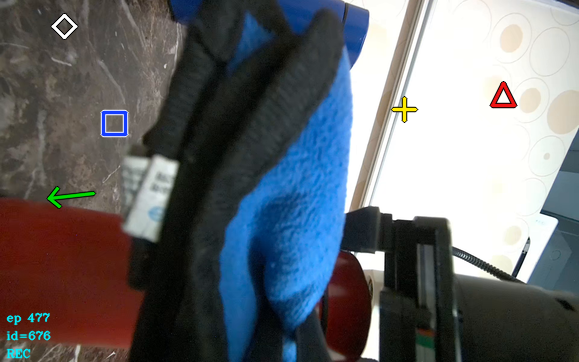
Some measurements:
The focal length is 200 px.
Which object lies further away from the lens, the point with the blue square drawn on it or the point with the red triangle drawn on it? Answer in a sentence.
The point with the red triangle drawn on it is further.
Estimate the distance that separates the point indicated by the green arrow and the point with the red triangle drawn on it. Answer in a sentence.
My estimate is 86.3 cm.
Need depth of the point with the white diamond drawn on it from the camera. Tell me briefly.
13.0 cm or so.
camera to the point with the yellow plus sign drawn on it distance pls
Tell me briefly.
Roughly 53.1 cm from the viewpoint.
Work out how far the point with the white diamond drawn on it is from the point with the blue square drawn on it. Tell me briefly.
Approximately 7.2 cm.
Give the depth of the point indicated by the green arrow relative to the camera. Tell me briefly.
Approximately 14.4 cm.
